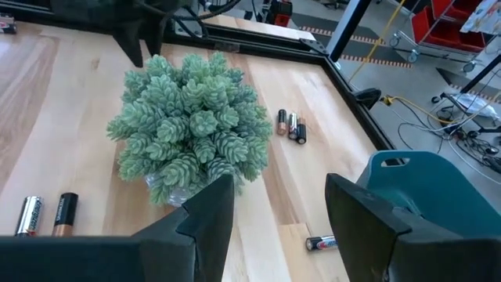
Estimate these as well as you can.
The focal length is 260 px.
Pick whichever of the black-and-copper battery at <317, 243> and the black-and-silver battery at <32, 204> is closer to the fingertips. -> black-and-copper battery
